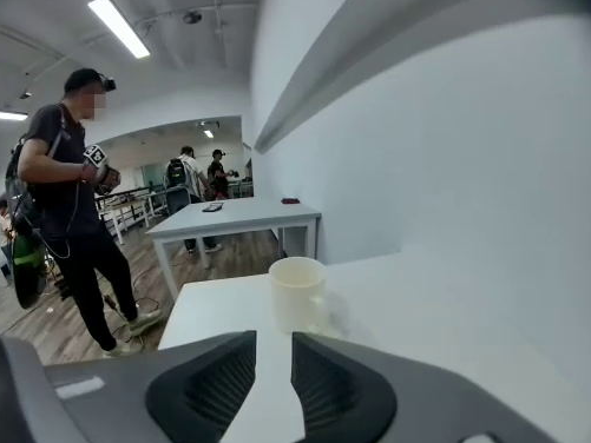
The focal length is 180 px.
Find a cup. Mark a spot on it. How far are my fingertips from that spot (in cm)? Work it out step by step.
Where the fingertips would meet: pixel (264, 329), depth ≈ 10.7 cm
Cup: pixel (299, 317), depth ≈ 21.5 cm
Forward = object depth - fingertip depth = 21.5 - 10.7 = 10.8 cm
Right of the fingertips ≈ 3.7 cm
Down from the fingertips ≈ 3.7 cm
Distance = √(forward² + right² + down²) = √(10.8² + 3.7² + 3.7²) = 12.0 cm
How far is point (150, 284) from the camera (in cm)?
166.1
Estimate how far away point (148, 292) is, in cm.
153.4
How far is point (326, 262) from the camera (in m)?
0.970
